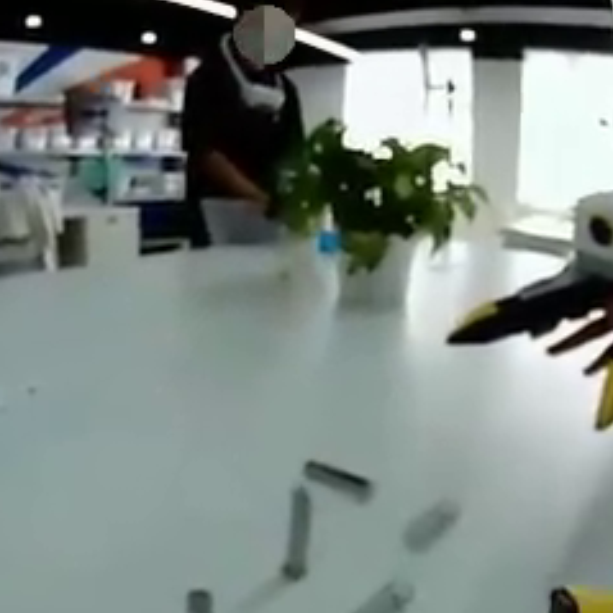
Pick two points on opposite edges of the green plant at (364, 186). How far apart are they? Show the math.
True size ≈ 32.3 cm
Endpoints: (302, 143), (446, 242)
Size in pixels = √((446 - 302)² + (242 - 143)²) = 175 px
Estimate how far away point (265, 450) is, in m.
0.453
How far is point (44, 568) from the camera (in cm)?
29.6
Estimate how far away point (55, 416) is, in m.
0.498
